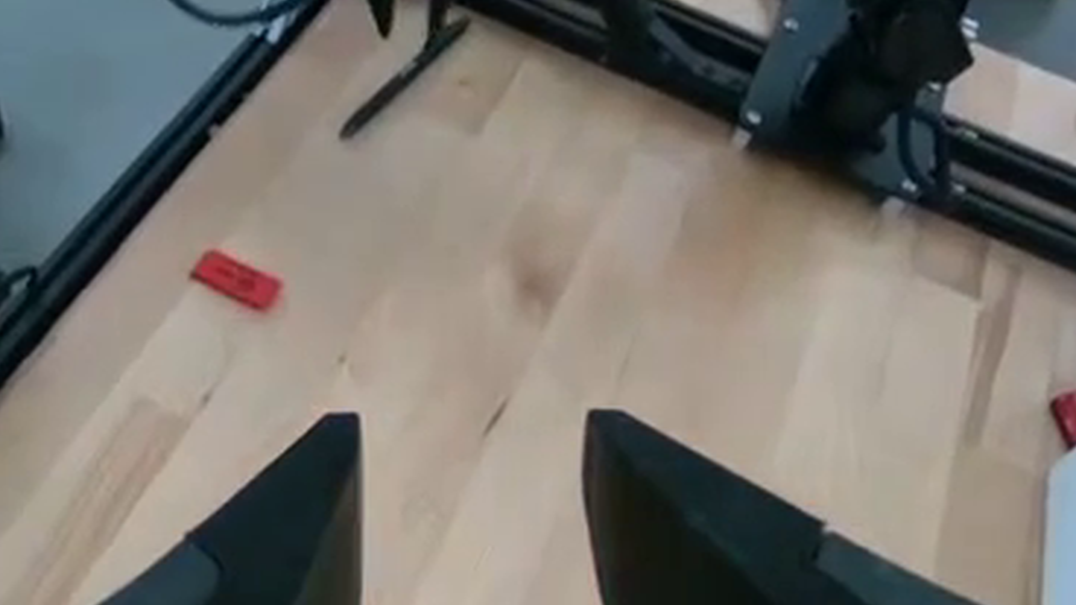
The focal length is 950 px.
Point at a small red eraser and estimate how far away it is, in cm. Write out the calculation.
Position in the image: (247, 284)
Edges: (197, 263), (277, 299)
Size in pixels = √((277 − 197)² + (299 − 263)²) = 88 px
Real size ≈ 5.1 cm
Distance = focal length × real size ÷ size in pixels = 950 × 5.1 ÷ 88 = 55.1 cm
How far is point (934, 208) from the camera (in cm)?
63.4
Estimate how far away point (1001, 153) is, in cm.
64.3
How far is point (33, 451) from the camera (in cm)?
47.7
